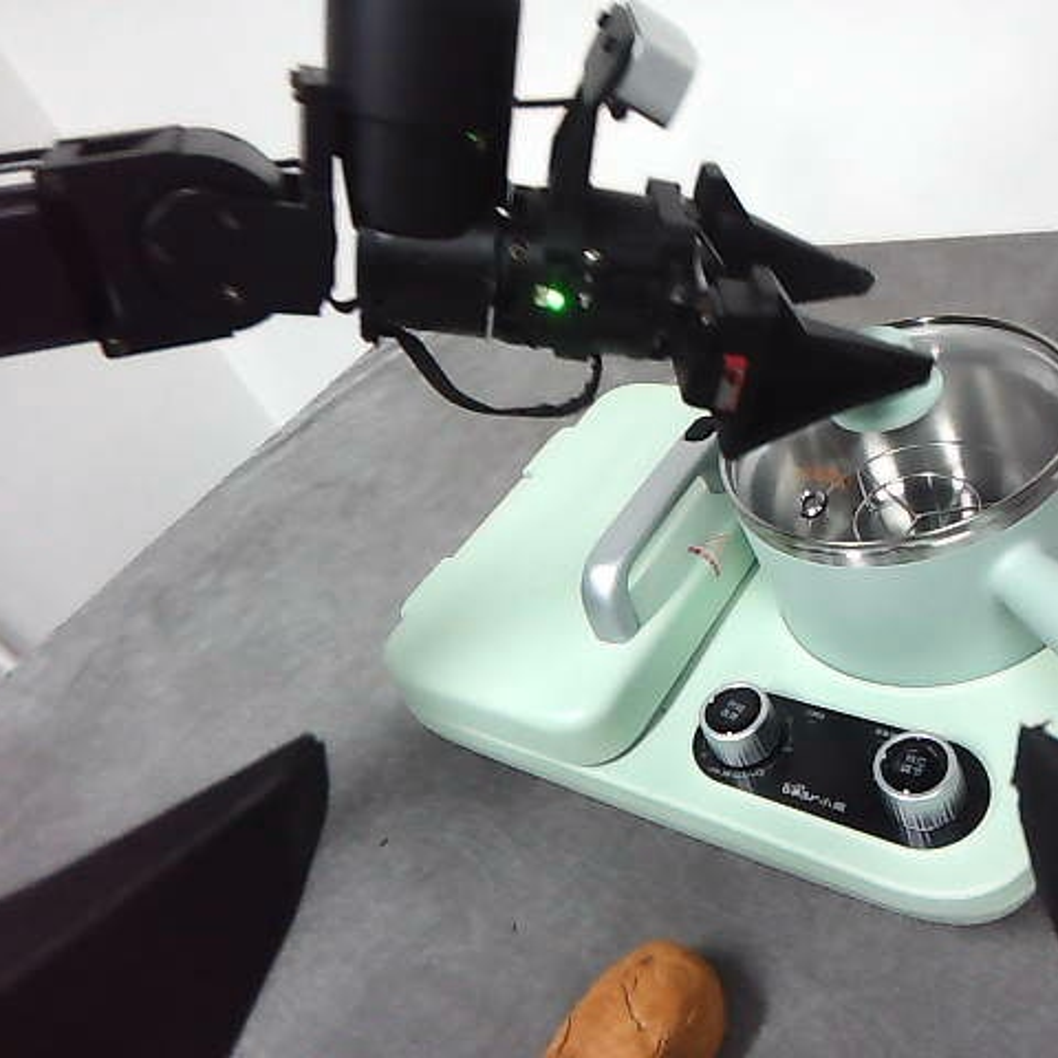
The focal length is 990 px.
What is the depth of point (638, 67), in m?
0.33
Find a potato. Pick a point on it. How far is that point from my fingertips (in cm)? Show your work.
Where the fingertips would meet: at (678, 764), depth ≈ 12.3 cm
Potato: at (642, 1003), depth ≈ 38.7 cm
Ahead = object depth - fingertip depth = 38.7 - 12.3 = 26.4 cm
Right of the fingertips ≈ -1.2 cm
Down from the fingertips ≈ 15.6 cm
Distance = sqrt(ahead^2 + right^2 + down^2) = sqrt(26.4^2 + (-1.2)^2 + 15.6^2) = 30.7 cm
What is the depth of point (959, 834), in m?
0.38
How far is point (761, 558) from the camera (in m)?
0.44
